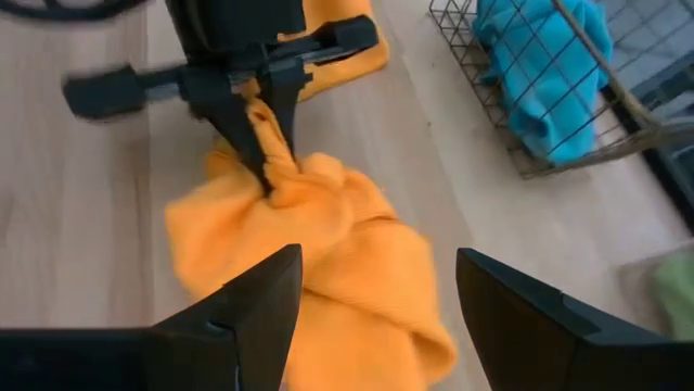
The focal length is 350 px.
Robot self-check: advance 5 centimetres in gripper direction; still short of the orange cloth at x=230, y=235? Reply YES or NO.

YES

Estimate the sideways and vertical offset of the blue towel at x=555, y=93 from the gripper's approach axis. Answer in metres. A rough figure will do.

right 0.17 metres, up 0.03 metres

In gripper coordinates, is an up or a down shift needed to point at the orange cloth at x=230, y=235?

down

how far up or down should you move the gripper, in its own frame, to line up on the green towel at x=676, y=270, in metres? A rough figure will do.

down 0.12 metres

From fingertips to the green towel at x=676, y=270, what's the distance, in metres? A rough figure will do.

0.36 metres

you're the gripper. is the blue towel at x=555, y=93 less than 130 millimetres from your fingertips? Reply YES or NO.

NO

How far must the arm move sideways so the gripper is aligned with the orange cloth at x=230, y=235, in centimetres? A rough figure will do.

left 8 centimetres

